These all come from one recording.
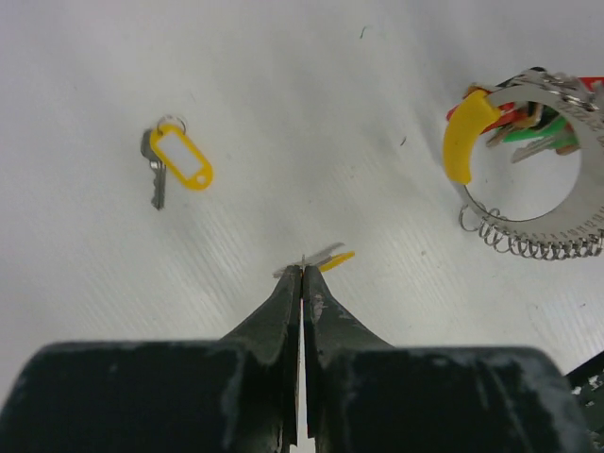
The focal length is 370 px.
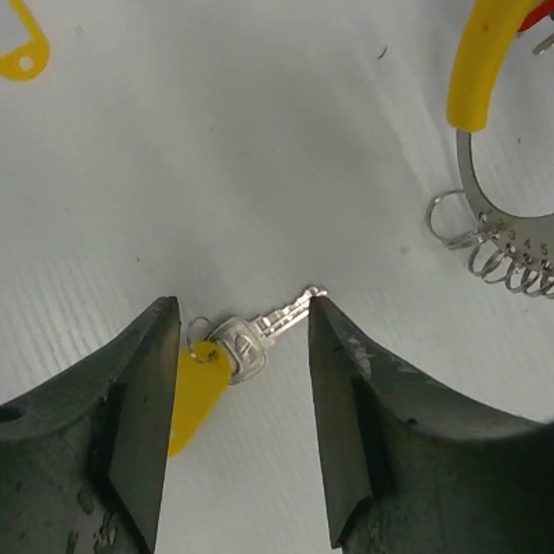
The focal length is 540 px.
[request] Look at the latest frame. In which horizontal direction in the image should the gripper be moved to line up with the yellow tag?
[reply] left
